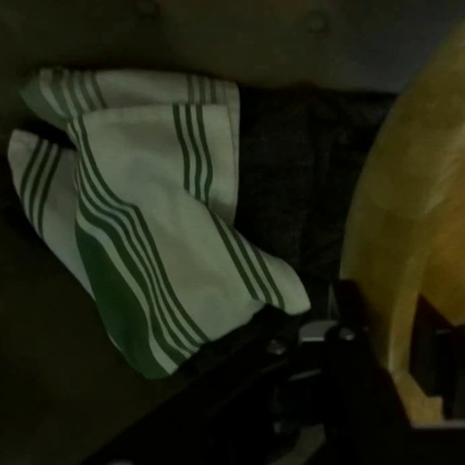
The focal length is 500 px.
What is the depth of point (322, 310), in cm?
55.0
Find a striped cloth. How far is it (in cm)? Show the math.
Position in the image: (128, 194)
Edge pixels: (103, 71), (197, 349)
Size in pixels = sqrt((197 - 103)^2 + (349 - 71)^2) = 293 px
Real size: about 29.7 cm
Distance from the camera = focal length * real size / size in pixels = 500 * 29.7 / 293 = 50.7 cm
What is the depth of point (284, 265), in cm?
51.7
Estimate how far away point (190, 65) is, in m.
0.518
